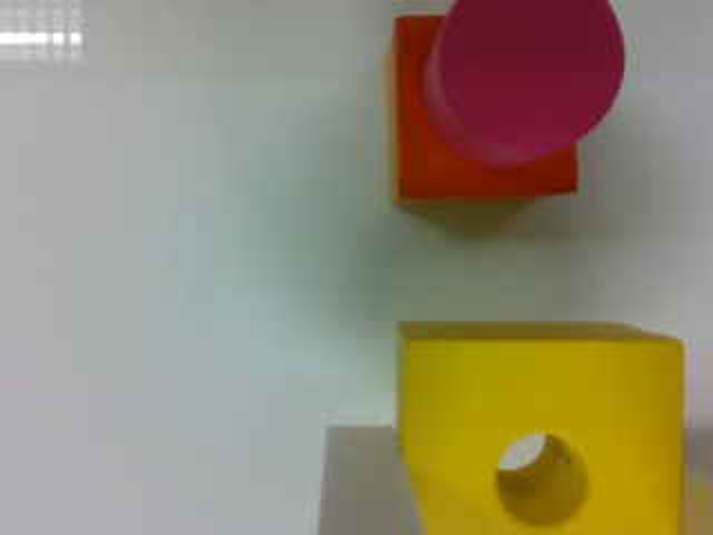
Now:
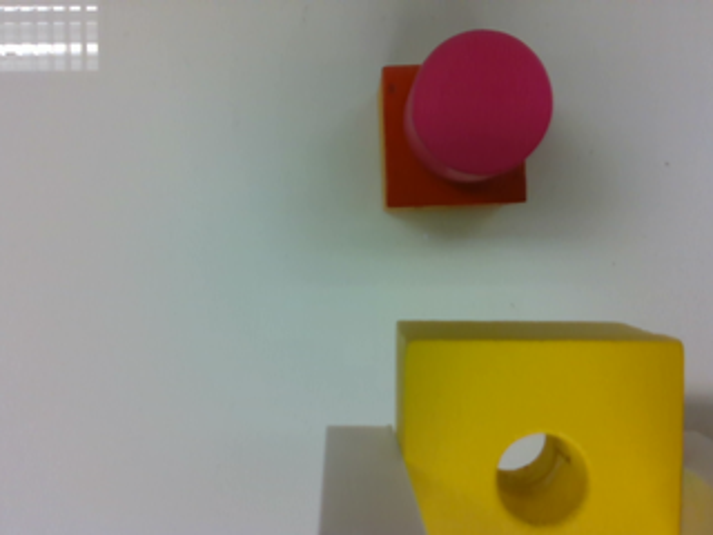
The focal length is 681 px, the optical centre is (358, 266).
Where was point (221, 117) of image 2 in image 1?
[194, 83]
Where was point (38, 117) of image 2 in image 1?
out of view
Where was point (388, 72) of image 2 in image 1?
[403, 24]
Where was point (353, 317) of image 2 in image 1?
[353, 333]
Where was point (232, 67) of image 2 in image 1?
[209, 22]
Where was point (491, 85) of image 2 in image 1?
[544, 35]
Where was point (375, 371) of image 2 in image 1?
[379, 398]
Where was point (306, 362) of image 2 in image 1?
[295, 386]
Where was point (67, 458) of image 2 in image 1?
out of view
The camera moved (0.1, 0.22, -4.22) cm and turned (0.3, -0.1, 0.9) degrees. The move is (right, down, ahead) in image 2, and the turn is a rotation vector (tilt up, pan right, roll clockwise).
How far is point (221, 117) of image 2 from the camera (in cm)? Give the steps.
Same point in image 1: (194, 83)
Lens distortion: small
Without the rotation = (194, 83) rotated by (-0.3, 0.1, -0.9) degrees = (193, 89)
Disparity in x = 193 − 221 = -28 px
Pixels from centre = 193 − 358 = -165 px
Depth = (focal length × move right − pixels from centre × move ahead) / disparity = (681 × 0.1 − (-165) × (-4.22)) / (-28) = (68.1 − 696.3) / (-28) = -628.2 / (-28) = 22.4 cm
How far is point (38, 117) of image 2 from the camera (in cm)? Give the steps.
Same point in image 1: out of view, so can't triangulate
Depth ≈ 22.4 cm
